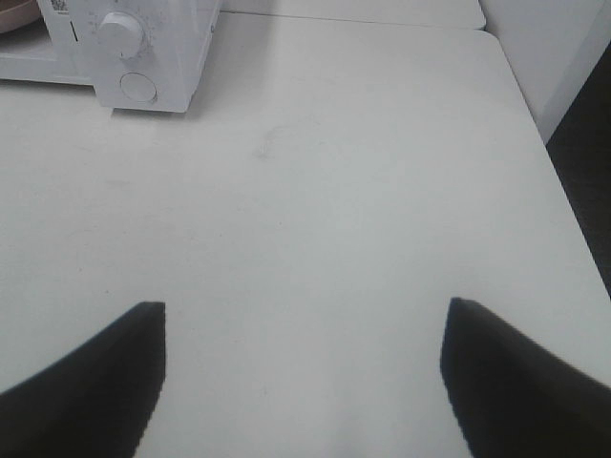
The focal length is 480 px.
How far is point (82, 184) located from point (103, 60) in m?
0.123

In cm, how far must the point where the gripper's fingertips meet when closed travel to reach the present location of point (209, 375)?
25.9

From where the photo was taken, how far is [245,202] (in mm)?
461

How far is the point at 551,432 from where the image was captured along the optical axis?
0.245 feet

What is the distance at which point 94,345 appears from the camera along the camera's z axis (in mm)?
93

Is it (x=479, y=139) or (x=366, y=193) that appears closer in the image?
(x=366, y=193)

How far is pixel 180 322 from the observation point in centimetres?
37.7

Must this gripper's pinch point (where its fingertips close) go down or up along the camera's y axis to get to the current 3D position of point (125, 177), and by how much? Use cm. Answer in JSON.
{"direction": "up", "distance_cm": 6.3}

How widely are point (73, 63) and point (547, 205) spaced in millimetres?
492

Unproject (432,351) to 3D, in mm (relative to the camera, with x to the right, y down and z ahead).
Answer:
(100, 110, 374)

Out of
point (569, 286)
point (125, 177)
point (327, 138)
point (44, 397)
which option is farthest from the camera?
point (327, 138)

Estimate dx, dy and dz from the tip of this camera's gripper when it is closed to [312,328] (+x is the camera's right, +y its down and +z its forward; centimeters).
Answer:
(0.6, 6.3, 26.0)

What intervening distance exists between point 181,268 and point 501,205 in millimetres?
316

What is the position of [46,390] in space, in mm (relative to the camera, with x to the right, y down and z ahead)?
(-41, 29, 77)

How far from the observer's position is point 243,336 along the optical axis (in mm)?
373

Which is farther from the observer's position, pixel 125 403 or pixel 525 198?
pixel 525 198

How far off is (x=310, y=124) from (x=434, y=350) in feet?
0.932

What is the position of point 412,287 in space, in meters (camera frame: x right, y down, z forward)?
(0.093, 0.067, 0.411)

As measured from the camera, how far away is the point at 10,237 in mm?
420

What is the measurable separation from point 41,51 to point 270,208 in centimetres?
29.8

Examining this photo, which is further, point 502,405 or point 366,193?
point 366,193

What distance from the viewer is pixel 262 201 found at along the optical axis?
0.463m

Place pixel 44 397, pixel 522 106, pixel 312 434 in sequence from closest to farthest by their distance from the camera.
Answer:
pixel 44 397
pixel 312 434
pixel 522 106

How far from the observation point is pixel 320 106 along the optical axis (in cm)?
56.6

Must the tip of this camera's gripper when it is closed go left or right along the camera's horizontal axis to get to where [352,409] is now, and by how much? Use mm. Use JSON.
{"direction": "right", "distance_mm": 33}

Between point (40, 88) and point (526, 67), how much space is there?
1.953 ft

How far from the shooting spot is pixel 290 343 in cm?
37.1
